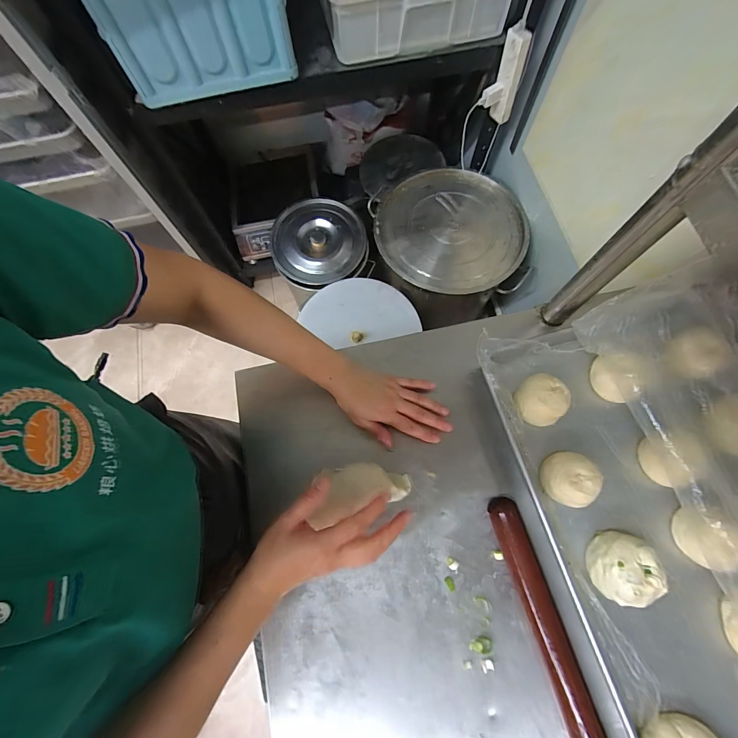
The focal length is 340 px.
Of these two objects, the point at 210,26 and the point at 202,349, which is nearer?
the point at 210,26

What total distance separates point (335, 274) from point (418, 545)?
897mm

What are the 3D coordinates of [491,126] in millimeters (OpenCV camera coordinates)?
(360, -710, 1002)

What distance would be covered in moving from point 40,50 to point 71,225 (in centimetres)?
74.4

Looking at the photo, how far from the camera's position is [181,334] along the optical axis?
153.2 centimetres

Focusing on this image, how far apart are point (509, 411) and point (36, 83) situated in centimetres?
104.2

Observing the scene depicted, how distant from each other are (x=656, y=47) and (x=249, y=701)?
190.4 centimetres

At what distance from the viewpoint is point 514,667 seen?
416mm

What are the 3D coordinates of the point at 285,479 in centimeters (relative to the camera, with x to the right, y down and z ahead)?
(-12.5, 16.5, 51.2)

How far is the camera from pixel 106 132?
31.10 inches

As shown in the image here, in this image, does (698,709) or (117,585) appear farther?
(698,709)

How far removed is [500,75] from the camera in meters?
0.853

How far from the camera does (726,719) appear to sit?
40.1cm

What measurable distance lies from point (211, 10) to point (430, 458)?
37.50 inches

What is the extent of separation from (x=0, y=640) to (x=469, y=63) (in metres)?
1.204

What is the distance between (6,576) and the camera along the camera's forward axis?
0.531ft

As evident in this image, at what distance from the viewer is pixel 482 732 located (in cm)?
40.1

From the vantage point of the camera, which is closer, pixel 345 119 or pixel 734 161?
pixel 734 161

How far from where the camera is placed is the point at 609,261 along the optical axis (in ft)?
1.318

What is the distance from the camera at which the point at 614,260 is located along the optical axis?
39.7cm

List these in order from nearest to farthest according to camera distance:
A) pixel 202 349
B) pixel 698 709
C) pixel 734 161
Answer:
pixel 734 161, pixel 698 709, pixel 202 349

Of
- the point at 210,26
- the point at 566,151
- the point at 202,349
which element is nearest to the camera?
the point at 210,26

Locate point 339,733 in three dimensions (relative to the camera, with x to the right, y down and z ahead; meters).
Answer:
(-0.035, 0.427, 0.401)
